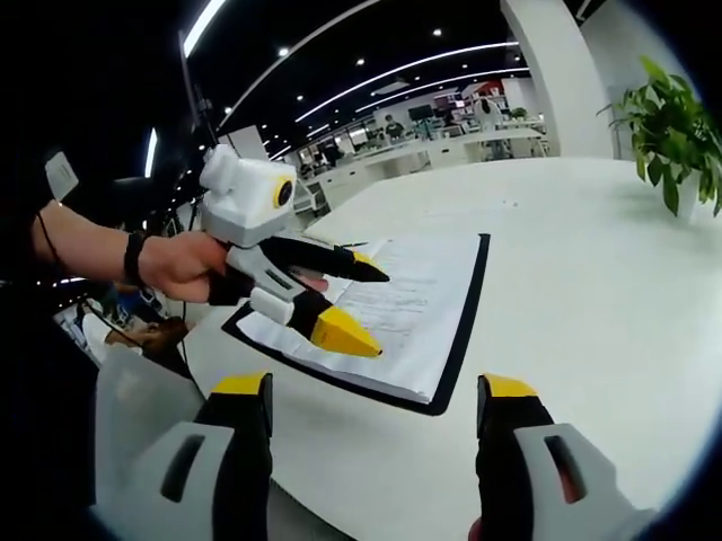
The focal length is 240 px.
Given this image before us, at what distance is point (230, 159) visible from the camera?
14.0 cm

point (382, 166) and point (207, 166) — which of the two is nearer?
point (207, 166)

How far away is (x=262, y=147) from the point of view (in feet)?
13.40

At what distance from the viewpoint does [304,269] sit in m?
0.24

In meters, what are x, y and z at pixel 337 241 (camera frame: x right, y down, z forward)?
(-0.083, -0.088, 0.610)

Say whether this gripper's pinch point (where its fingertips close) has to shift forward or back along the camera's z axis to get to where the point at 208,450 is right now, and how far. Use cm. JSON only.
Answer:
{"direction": "back", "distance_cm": 8.8}

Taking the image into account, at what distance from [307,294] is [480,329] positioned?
0.18 metres

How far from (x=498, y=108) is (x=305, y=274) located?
462.5cm

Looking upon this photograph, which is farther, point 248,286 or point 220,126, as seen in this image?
point 220,126

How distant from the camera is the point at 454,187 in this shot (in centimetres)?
68.1

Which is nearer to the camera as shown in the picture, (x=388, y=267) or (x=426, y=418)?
(x=426, y=418)

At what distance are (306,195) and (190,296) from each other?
3.32m

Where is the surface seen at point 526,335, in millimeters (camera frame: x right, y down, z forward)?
(157, 60, 197)

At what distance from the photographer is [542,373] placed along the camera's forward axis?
0.16m

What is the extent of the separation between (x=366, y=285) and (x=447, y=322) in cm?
15.6

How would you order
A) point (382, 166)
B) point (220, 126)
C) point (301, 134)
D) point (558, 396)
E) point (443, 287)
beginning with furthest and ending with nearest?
point (301, 134) → point (220, 126) → point (382, 166) → point (443, 287) → point (558, 396)

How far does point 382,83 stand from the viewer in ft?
14.80

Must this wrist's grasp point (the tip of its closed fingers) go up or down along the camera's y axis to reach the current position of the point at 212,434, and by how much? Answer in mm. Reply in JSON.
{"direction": "up", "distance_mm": 17}

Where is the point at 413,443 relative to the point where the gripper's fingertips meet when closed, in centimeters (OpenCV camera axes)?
(3.1, 7.5, 3.1)

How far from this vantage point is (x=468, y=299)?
27.1 cm

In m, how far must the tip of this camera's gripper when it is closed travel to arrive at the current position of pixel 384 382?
0.09

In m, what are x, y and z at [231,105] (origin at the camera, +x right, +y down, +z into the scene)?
(-2.295, -2.832, 2.694)

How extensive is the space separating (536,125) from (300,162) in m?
5.36

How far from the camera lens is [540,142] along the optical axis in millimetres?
1637

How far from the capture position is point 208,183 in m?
0.14

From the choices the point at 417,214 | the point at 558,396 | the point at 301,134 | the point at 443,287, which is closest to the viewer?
the point at 558,396

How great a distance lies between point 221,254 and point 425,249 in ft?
1.03
